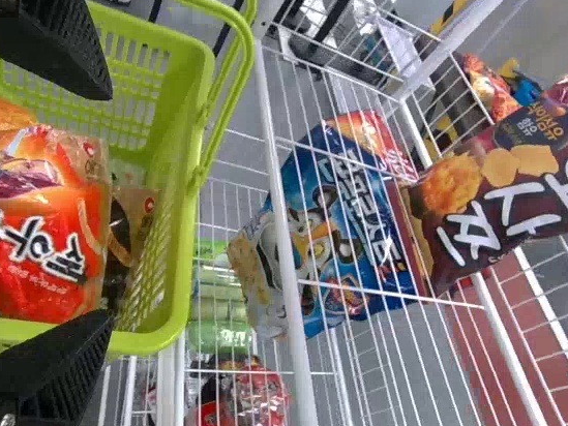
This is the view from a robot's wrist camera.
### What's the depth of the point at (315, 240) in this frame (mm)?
539

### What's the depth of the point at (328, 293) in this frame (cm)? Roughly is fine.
50

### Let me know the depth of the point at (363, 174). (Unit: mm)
523

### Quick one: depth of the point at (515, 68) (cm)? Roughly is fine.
176

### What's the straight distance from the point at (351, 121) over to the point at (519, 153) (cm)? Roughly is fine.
23

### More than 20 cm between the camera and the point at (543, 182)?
yes

